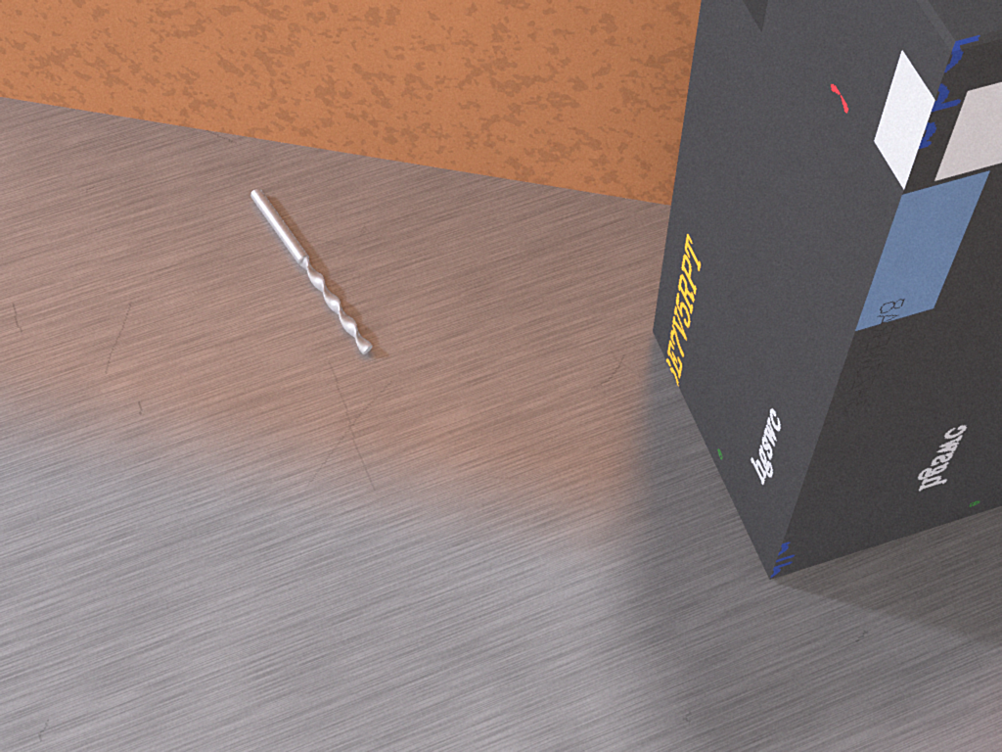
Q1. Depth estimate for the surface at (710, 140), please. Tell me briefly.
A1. It's roughly 11.0 inches from the lens.

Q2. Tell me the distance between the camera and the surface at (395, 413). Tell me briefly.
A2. Depth: 13.3 inches.

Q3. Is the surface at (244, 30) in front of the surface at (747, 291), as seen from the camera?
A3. No

